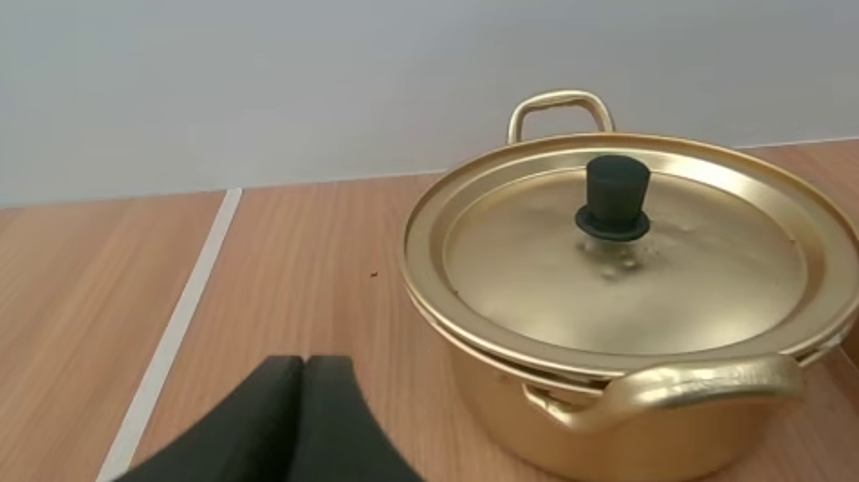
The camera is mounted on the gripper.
How broad is the pot at (641, 356)?
~16.4 cm
What's the z-distance of the pot at (641, 356) from the camera?
~21.5 cm
